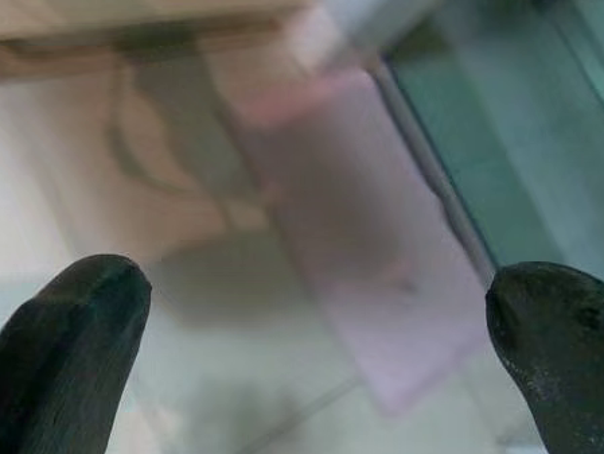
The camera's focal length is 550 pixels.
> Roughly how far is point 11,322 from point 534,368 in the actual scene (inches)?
About 3.1 in.
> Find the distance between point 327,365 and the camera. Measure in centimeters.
About 82.8 cm.
